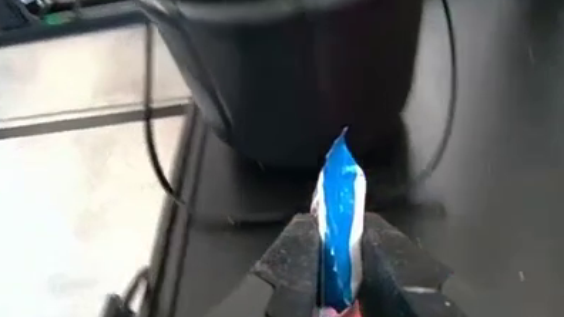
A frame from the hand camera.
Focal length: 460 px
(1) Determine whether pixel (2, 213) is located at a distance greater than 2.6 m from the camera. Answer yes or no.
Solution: no
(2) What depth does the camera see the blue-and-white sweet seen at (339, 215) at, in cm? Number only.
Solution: 9
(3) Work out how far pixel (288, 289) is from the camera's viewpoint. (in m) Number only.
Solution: 0.07
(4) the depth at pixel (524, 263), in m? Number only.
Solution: 0.24
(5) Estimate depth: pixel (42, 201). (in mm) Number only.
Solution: 1555
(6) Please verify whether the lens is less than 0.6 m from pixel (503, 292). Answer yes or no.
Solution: yes
